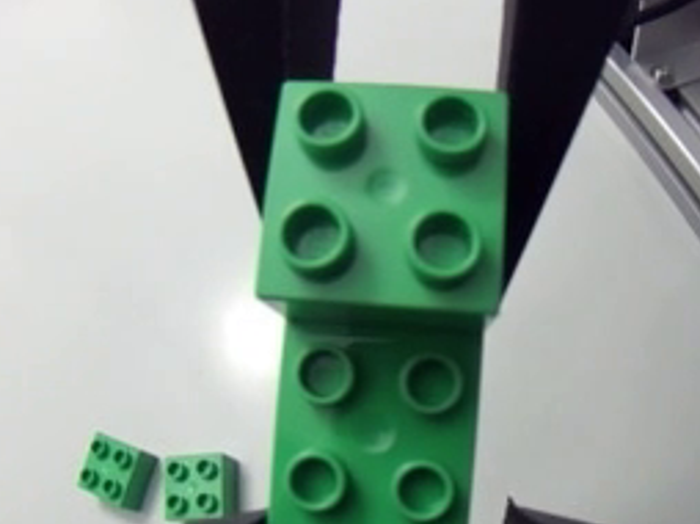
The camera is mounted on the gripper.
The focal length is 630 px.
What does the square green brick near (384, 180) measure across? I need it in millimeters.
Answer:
32
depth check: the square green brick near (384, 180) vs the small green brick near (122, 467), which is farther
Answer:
small green brick
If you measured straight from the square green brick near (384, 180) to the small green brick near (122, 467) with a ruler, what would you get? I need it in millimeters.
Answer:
257
